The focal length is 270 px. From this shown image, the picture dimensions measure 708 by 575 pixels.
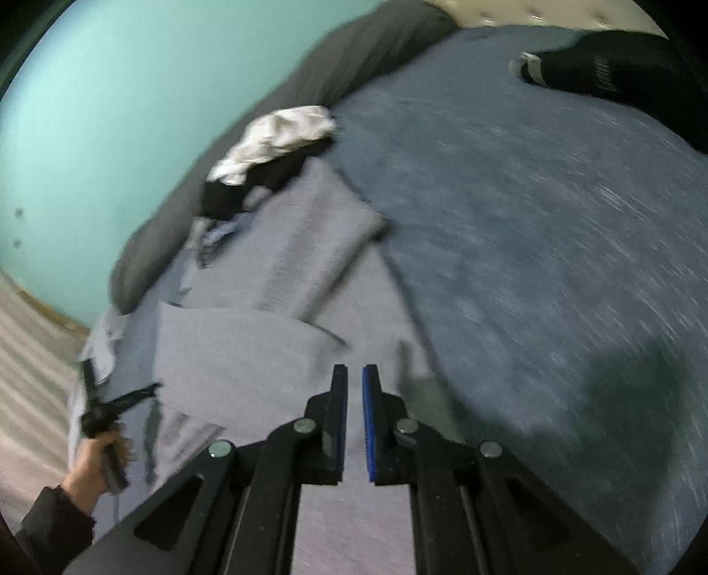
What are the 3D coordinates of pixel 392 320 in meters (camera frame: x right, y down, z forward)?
(0.028, 0.013, 0.179)

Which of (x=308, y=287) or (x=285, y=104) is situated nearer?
(x=308, y=287)

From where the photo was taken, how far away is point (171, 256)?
0.85 metres

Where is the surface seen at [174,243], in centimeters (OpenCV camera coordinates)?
(-65.2, -20.8, 82.7)

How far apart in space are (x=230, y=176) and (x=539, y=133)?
585mm

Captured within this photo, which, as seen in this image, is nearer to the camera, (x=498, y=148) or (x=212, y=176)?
(x=498, y=148)

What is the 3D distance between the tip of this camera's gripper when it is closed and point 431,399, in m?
0.05

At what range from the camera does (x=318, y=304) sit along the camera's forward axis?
24.1 centimetres

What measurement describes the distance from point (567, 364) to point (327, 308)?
184 mm

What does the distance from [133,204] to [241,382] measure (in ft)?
4.45

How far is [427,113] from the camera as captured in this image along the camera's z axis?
1.071 feet

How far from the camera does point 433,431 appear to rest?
0.239 ft

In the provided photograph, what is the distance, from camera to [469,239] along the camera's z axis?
0.18m

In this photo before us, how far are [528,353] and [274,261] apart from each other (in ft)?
0.91

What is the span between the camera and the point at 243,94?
2.655 feet

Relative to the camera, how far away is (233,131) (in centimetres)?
76.7

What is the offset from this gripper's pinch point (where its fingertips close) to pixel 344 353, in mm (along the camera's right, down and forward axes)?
(-6, 1, 60)

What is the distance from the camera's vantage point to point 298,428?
0.08 metres

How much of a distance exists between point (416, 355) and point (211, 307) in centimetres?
33.5

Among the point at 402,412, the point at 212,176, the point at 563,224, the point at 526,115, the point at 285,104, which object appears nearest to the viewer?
the point at 402,412

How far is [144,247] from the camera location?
2.828 ft

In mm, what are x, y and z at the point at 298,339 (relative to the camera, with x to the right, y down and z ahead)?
(-43, 32, 216)

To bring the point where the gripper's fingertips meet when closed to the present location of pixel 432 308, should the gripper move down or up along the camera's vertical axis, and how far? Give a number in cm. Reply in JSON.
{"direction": "up", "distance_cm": 3.1}

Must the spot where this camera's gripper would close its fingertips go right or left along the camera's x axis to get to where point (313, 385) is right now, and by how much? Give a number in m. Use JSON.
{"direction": "left", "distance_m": 0.028}

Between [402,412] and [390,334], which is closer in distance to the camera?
[402,412]

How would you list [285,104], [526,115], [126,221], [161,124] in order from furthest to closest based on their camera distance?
[126,221]
[161,124]
[285,104]
[526,115]

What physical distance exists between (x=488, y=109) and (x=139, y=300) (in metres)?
1.39
